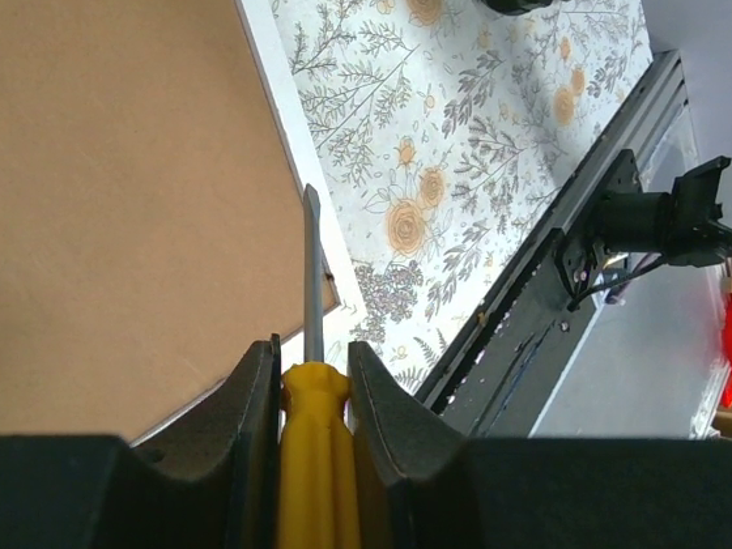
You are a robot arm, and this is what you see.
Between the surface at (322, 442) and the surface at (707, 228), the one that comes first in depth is the surface at (322, 442).
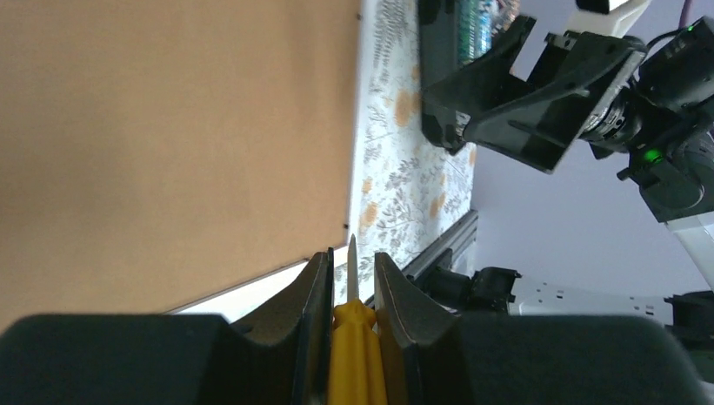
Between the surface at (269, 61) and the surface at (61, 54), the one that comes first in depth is the surface at (61, 54).
